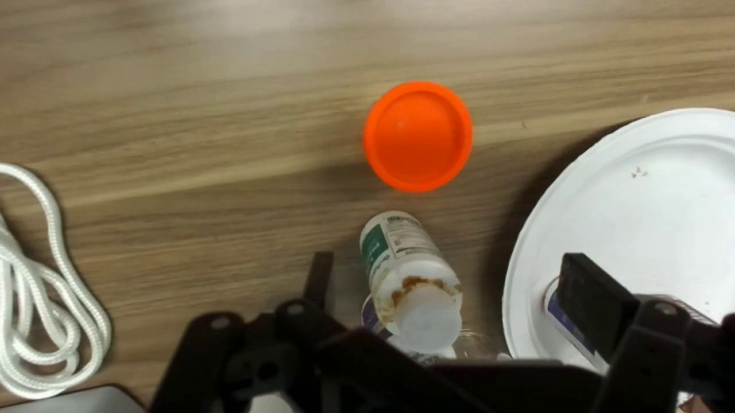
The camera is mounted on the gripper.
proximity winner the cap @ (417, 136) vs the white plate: The cap
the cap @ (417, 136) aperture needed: 5.0 centimeters
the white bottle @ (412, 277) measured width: 3.9 centimeters
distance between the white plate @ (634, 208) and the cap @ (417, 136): 17.6 centimeters
